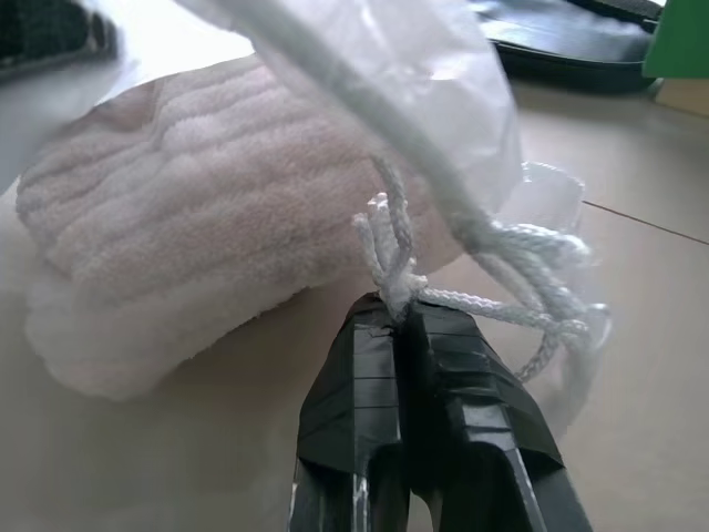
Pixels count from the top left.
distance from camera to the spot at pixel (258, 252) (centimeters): 9.2
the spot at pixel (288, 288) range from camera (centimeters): 9.5
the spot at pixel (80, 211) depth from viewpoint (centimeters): 10.4
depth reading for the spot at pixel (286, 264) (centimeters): 9.3
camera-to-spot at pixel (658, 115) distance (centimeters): 26.3
